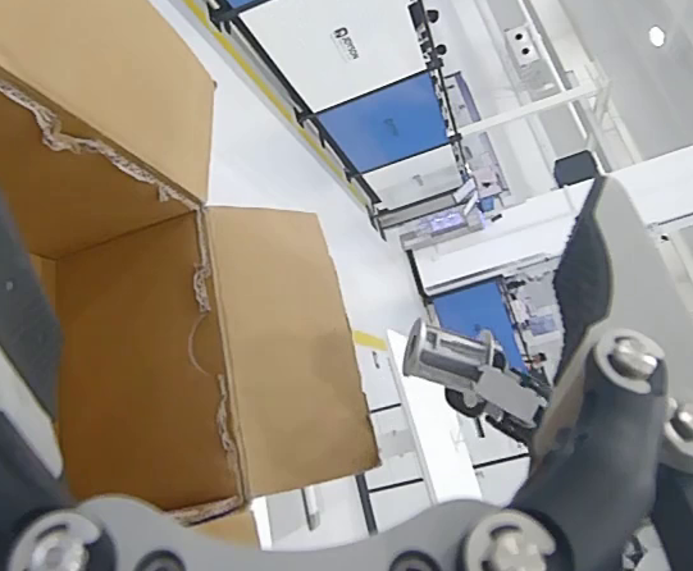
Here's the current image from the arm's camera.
Prompt: how far away is the point at <410, 192> from the camera in this shot
Response: Its depth is about 5.61 m.

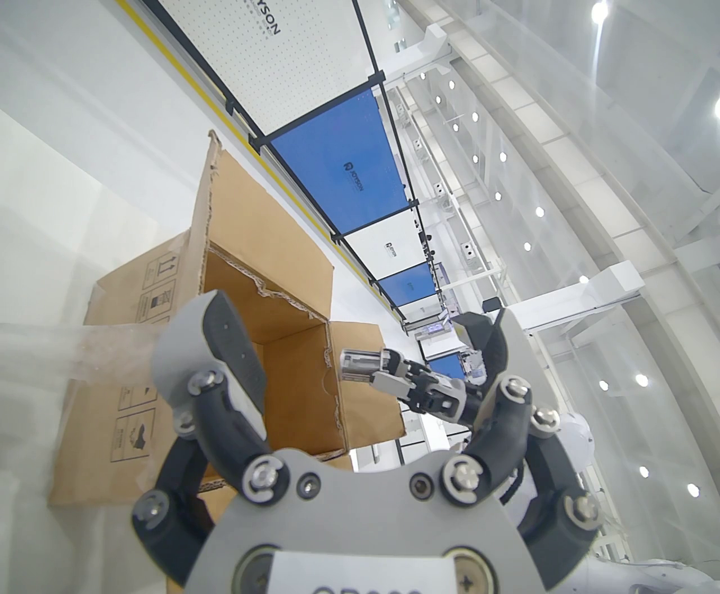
Prompt: how far away is the point at <352, 407> from the camera in this shot
Response: Its depth is about 0.49 m.

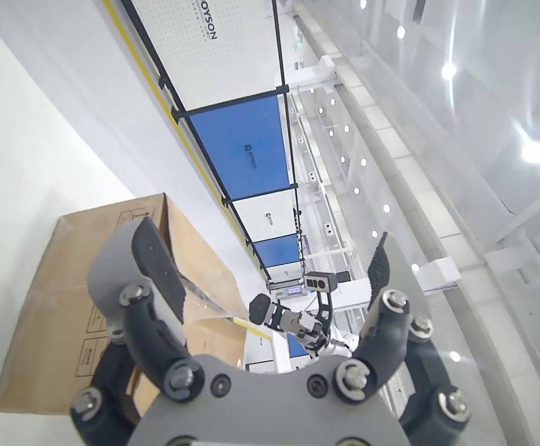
Prompt: how far away is the point at <506, 229> from the camera in this shot
Response: Its depth is about 4.06 m.

